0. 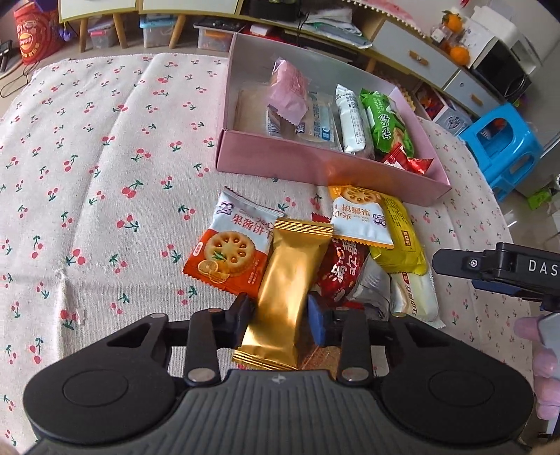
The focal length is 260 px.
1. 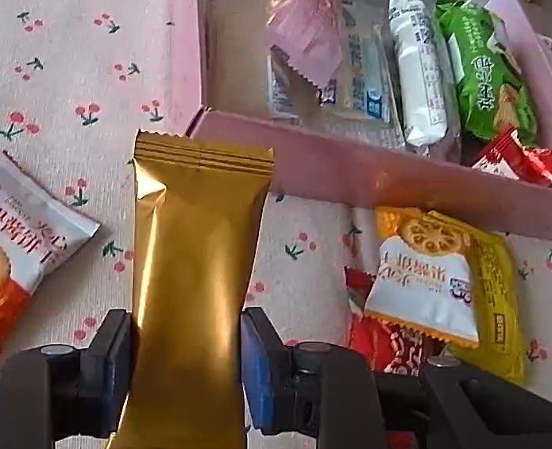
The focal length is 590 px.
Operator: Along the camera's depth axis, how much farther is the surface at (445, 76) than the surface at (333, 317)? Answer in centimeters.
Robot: 6.6
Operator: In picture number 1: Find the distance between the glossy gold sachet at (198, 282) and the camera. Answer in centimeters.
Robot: 14.3
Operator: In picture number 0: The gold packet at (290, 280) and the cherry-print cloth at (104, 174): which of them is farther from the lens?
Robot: cherry-print cloth
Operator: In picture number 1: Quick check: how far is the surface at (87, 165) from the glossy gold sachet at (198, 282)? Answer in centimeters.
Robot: 11.1
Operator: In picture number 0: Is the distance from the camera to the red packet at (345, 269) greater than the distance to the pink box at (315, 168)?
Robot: No.
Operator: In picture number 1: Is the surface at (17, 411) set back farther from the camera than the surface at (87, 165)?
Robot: No.
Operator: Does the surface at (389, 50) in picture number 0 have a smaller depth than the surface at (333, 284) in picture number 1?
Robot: No.
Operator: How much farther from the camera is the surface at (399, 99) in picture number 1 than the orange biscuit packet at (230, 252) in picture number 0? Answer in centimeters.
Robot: 16.3
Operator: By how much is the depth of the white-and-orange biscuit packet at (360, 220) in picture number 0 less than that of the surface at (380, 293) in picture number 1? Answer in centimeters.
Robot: 4.4
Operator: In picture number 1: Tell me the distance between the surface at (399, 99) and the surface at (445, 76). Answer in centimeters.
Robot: 2.9
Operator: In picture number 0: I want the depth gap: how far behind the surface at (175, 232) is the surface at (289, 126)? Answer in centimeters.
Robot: 4.5
